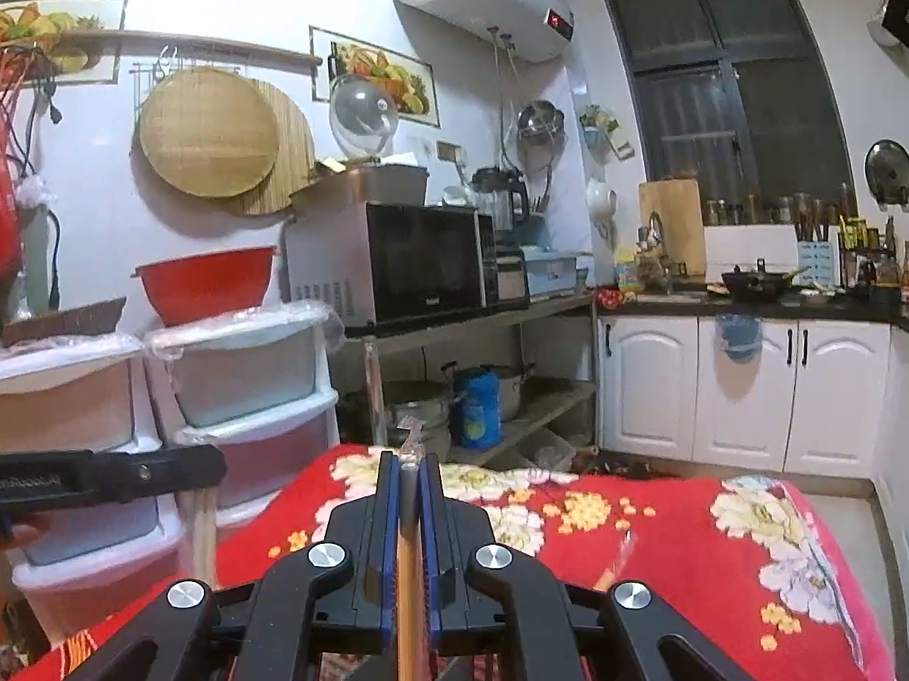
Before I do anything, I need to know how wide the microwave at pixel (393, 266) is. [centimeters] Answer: 27.5
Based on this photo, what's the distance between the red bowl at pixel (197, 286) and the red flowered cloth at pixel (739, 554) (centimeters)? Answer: 88.2
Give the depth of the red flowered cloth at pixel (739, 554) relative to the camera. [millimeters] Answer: 366
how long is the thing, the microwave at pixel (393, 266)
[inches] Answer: 22.0
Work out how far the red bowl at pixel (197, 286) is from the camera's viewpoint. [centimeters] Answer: 71.4
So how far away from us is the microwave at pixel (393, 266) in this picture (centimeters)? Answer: 95.1
